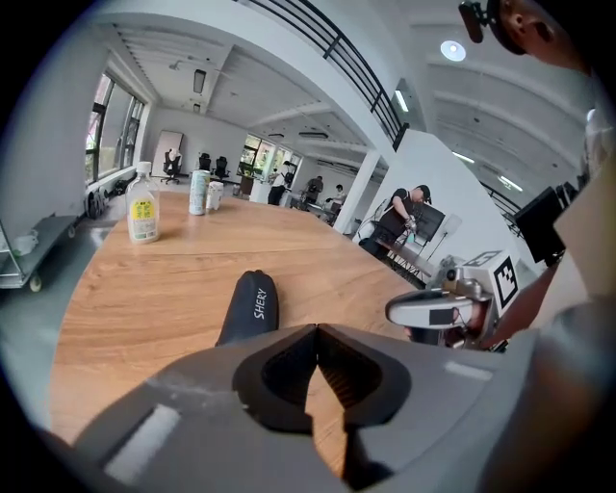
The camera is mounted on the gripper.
the case at pixel column 252, row 306/pixel column 364, row 138 closer to camera: The case at pixel column 252, row 306.
distance from pixel column 444, row 308 to pixel column 289, row 308: 0.23 meters.
farther from viewpoint pixel column 331, row 115 vs pixel column 444, row 308: Pixel column 331, row 115.
nearer the camera, pixel column 308, row 170 or pixel column 279, row 297: Pixel column 279, row 297.
depth order pixel column 312, row 159 vs pixel column 289, row 308 - farther: Pixel column 312, row 159.
true distance pixel column 308, row 170 to the case at pixel column 252, row 306: 5.77 meters.
